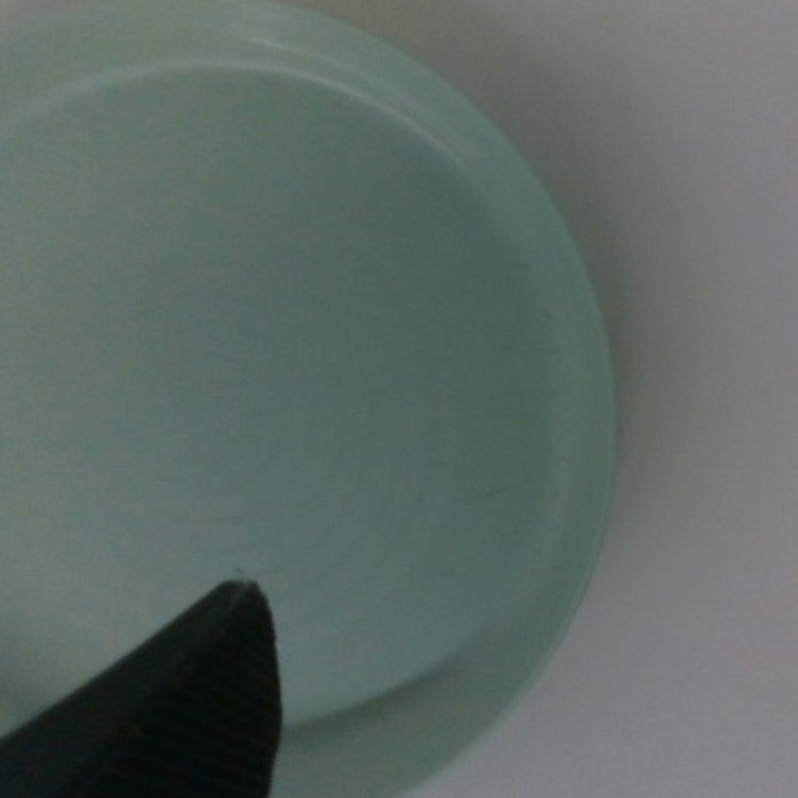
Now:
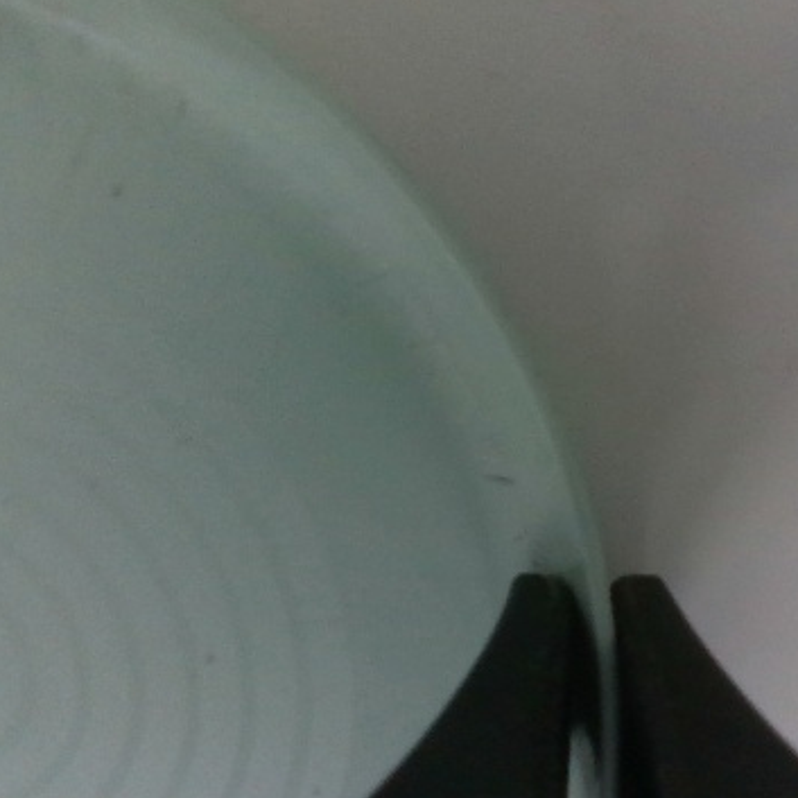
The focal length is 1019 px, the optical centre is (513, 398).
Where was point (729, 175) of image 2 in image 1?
[637, 142]
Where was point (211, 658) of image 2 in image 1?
[358, 370]
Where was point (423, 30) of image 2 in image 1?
[501, 65]
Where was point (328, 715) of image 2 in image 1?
[417, 407]
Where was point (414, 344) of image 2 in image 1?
[483, 208]
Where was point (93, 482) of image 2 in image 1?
[311, 267]
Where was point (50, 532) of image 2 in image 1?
[283, 292]
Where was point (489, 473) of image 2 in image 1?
[514, 277]
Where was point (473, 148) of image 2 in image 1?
[519, 119]
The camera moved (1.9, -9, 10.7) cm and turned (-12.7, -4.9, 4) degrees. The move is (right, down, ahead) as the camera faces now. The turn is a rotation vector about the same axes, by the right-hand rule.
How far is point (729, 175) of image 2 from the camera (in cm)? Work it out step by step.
Same point in image 1: (637, 142)
Lens distortion: small
With the camera's turn undone = (637, 142) rotated by (12.7, 4.9, -4) degrees = (713, -135)
Shift in y = -135 - 175 = -310 px
Pixels from centre = -135 - 398 = -533 px
Depth = (focal length · move down - pixels from centre · move ahead) / shift = (1019 · (-9) - (-533) · 10.7) / (-310) = (-9171 - (-5703.1)) / (-310) = -3467.9 / (-310) = 11.2 cm
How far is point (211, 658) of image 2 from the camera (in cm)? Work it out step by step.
Same point in image 1: (358, 370)
Lens distortion: small
With the camera's turn undone = (358, 370) rotated by (12.7, 4.9, -4) degrees = (434, 148)
Shift in y = 148 - 658 = -510 px
Pixels from centre = 148 - 398 = -250 px
Depth = (focal length · move down - pixels from centre · move ahead) / shift = (1019 · (-9) - (-250) · 10.7) / (-510) = (-9171 - (-2675)) / (-510) = -6496 / (-510) = 12.7 cm
